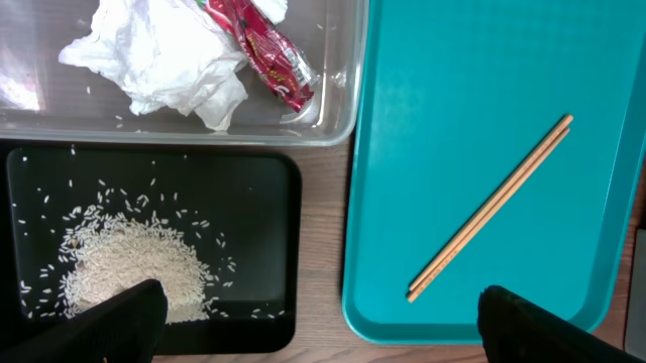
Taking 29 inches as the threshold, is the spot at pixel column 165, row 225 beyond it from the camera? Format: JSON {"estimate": false}
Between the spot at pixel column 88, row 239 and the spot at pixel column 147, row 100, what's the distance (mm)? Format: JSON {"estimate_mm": 148}
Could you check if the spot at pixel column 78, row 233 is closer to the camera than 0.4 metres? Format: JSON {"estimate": true}
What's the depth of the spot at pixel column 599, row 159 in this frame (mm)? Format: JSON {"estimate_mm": 346}
